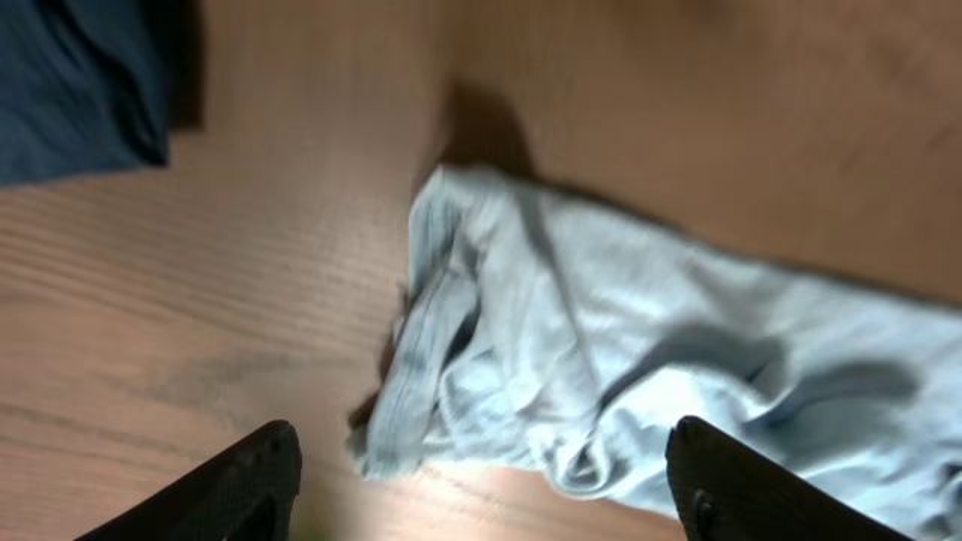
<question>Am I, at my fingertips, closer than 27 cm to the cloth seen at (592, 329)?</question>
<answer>yes</answer>
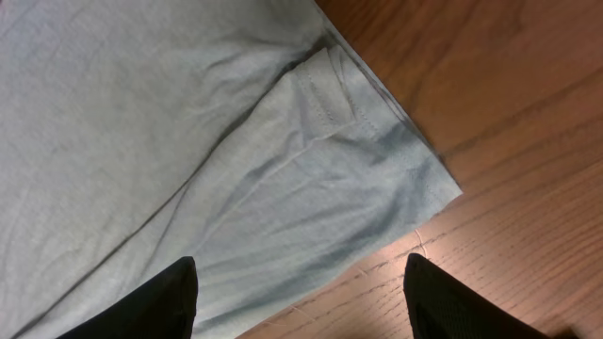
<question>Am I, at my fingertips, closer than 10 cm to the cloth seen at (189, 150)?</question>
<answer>no</answer>
